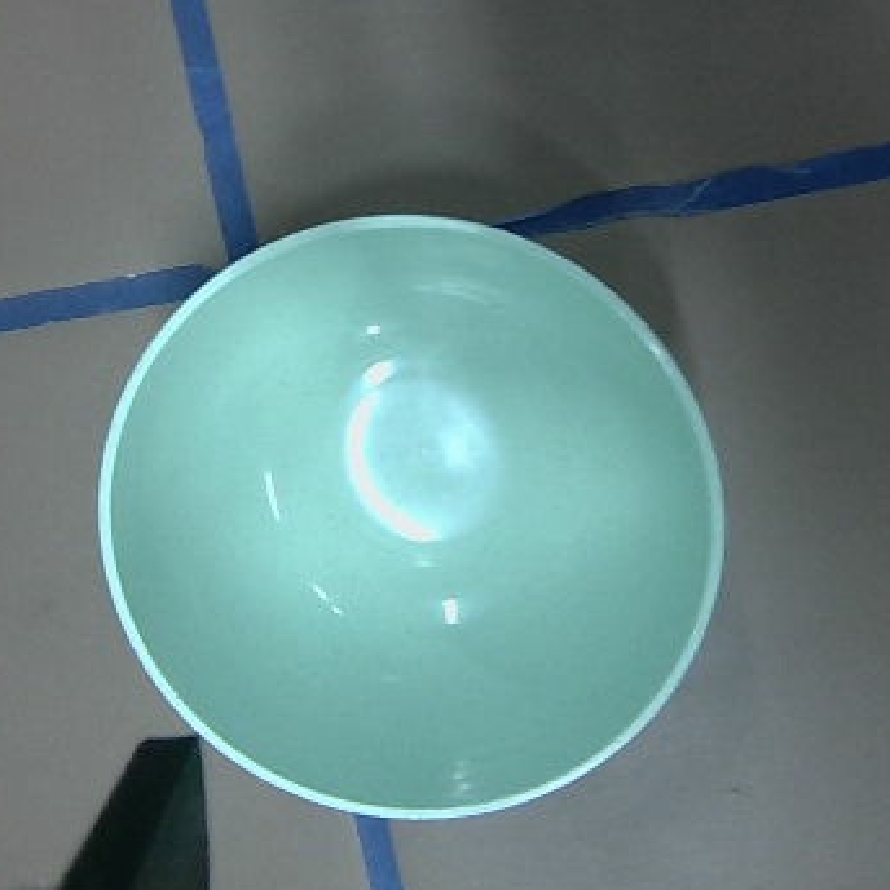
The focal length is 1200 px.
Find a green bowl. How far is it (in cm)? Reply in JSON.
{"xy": [415, 490], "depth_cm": 32.7}
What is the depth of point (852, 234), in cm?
32.3
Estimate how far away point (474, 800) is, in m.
0.29
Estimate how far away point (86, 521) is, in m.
0.34
